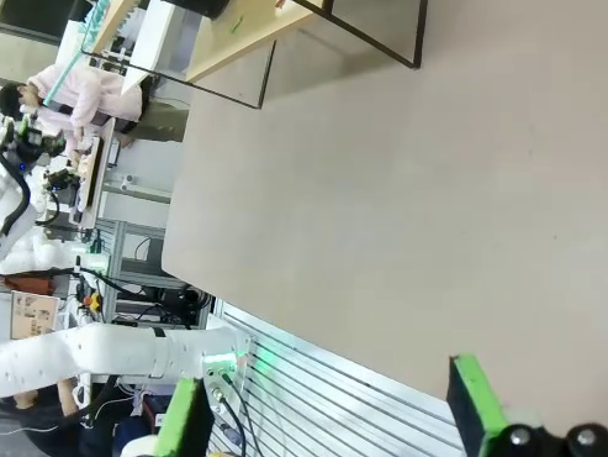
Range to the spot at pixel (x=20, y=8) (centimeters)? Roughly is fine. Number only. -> 398
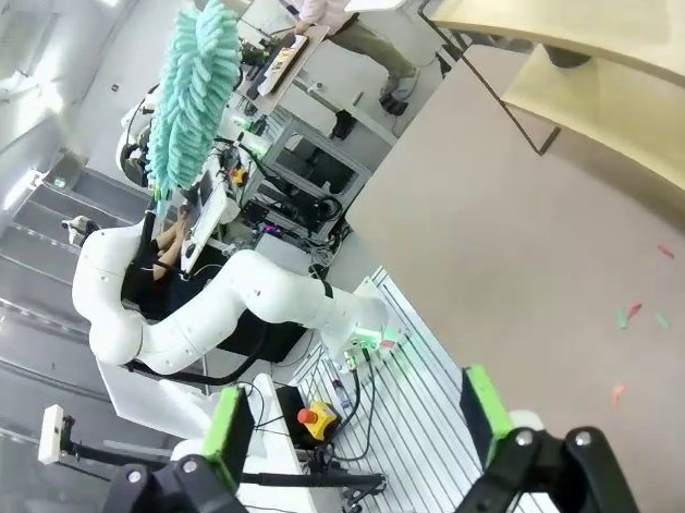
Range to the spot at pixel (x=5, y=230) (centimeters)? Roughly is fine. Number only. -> 297
